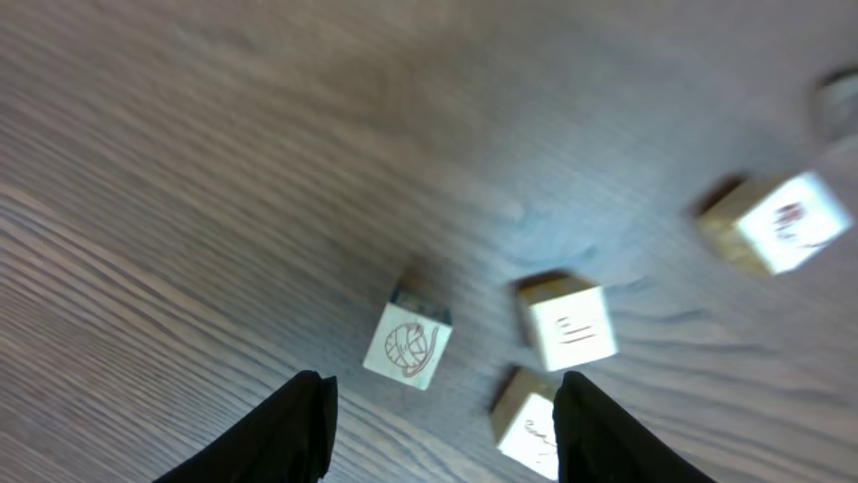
Input: to reach the pale wooden cube near column 523, row 413 the gripper should move how much each direction in its frame
Answer in cm. Digits only. Use signs: + is right and up and forward.
Output: 4.0, -7.5, 6.3
Input: how far is the small wooden cube near column 416, row 324 off the gripper centerline, left or right? Answer in cm. Digits only. Positive means right.
Output: -0.6
Input: How far would my fingertips travel in a straight line to get to the red drawing near column 409, row 349? Answer in cm. Digits only.
Output: 8.9
Input: Depth to the small wooden cube near column 416, row 324, please. Answer in cm. Digits only.
Output: 18.2
